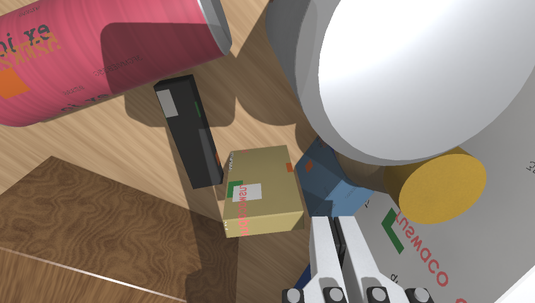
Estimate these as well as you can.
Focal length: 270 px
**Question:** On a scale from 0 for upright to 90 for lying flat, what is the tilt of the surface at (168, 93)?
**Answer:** 90 degrees

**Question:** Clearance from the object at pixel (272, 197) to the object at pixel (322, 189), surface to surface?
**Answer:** 9 mm

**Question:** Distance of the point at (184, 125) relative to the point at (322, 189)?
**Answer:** 99 mm

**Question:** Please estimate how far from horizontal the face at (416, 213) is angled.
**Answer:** 0 degrees

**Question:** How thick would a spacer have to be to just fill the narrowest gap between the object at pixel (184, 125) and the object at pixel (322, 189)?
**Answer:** 58 mm

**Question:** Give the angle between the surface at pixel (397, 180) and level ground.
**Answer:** 90 degrees

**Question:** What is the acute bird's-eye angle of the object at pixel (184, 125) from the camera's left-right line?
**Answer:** 80 degrees

